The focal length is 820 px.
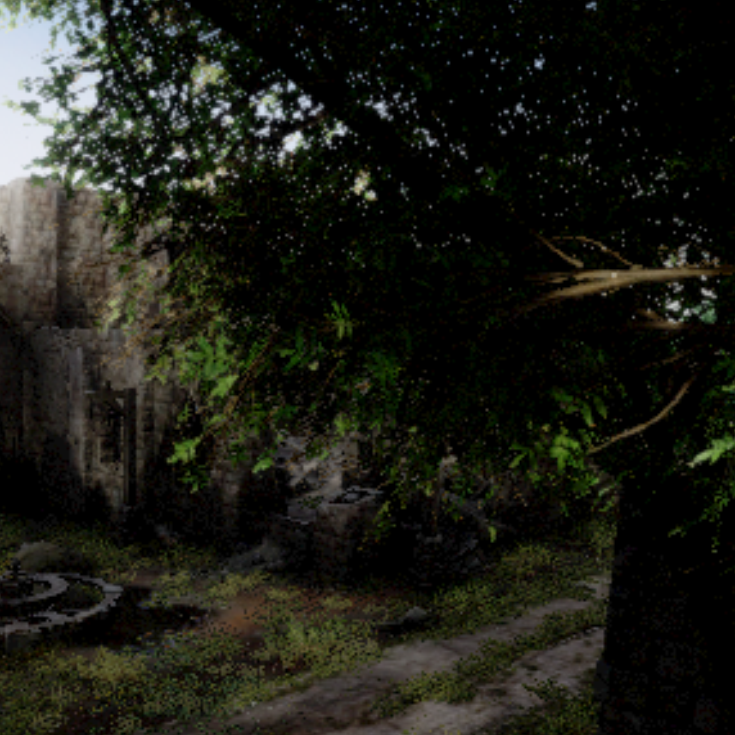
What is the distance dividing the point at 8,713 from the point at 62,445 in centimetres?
2102

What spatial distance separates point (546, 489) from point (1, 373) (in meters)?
35.3

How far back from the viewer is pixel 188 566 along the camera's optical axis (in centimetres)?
2138

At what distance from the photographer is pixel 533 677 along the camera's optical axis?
1419 centimetres

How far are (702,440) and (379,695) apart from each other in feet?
35.6

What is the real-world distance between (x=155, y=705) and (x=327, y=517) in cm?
804

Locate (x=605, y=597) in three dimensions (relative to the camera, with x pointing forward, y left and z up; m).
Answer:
(18.87, -5.62, -5.50)

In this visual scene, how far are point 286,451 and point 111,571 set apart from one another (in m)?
14.4

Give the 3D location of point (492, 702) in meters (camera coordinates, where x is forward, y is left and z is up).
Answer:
(13.08, -2.06, -5.60)

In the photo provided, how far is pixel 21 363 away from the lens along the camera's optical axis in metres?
34.5

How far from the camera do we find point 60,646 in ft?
50.4

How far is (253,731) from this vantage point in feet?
39.8

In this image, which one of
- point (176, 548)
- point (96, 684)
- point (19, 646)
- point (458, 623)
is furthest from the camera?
point (176, 548)

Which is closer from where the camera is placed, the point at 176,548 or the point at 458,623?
the point at 458,623

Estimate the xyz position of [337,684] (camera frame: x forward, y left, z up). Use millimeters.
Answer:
(13622, 511, -5483)

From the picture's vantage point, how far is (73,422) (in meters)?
31.2

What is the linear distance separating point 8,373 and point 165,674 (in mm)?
23240

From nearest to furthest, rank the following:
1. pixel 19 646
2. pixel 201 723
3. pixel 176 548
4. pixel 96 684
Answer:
pixel 201 723 → pixel 96 684 → pixel 19 646 → pixel 176 548

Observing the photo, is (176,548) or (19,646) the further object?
(176,548)

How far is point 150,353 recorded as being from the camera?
2723 cm

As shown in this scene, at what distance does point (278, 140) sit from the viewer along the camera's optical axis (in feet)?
11.4

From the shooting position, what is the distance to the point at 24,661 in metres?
14.8

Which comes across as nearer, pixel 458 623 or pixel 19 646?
pixel 19 646
